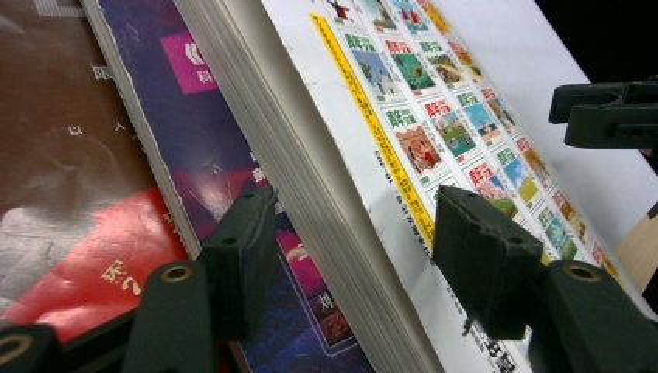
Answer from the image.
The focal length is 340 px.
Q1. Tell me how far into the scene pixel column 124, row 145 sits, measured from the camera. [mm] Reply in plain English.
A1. 119 mm.

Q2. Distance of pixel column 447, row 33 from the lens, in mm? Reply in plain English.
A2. Its depth is about 220 mm.

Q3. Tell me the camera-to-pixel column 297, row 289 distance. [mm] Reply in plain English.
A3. Pixel column 297, row 289 sits about 111 mm away.

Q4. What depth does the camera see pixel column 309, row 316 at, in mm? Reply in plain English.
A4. Depth: 110 mm.

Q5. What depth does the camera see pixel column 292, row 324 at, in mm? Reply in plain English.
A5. Depth: 106 mm.

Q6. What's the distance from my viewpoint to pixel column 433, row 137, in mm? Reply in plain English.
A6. Around 152 mm.

